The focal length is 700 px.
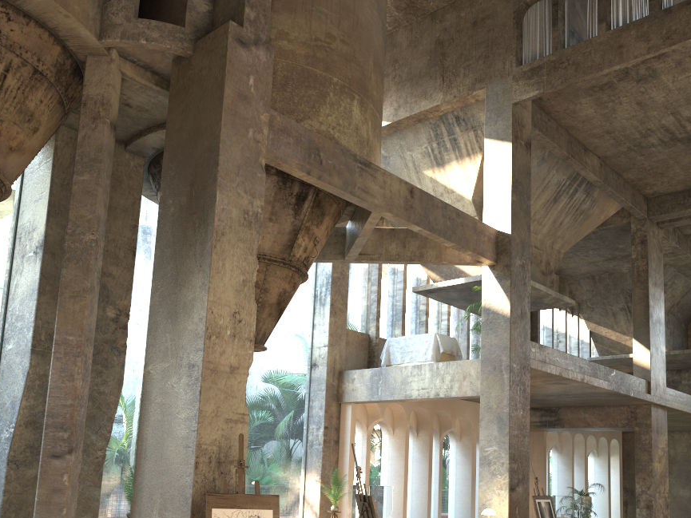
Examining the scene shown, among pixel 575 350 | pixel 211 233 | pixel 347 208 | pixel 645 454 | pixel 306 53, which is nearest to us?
pixel 211 233

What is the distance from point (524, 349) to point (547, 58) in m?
5.34

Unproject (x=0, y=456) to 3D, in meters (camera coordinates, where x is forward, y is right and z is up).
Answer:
(9.11, -4.57, -2.60)

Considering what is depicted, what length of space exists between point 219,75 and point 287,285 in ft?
12.9

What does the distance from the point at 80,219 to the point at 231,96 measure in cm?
212

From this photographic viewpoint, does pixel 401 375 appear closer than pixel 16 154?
No

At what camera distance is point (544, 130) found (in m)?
15.0

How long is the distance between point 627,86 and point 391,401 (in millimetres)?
7750

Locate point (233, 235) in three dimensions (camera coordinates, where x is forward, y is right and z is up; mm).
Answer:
(7422, -1158, 238)

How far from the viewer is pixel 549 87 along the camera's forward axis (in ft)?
43.5

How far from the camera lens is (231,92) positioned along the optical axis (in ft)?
25.5

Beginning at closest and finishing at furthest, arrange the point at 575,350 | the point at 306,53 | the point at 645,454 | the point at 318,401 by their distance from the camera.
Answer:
the point at 306,53
the point at 318,401
the point at 645,454
the point at 575,350

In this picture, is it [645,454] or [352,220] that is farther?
[645,454]

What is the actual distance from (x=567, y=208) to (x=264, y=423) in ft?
136

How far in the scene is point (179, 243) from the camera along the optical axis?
7640 mm

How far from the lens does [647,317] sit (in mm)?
18076

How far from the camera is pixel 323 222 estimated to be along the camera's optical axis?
11169 millimetres

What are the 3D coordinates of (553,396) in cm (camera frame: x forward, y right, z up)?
(1675, 507, -333)

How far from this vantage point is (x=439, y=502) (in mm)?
17583

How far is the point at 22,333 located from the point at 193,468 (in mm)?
4189

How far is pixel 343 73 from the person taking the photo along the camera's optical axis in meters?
10.7

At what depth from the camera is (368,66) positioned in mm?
11298

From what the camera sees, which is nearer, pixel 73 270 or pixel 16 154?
pixel 73 270
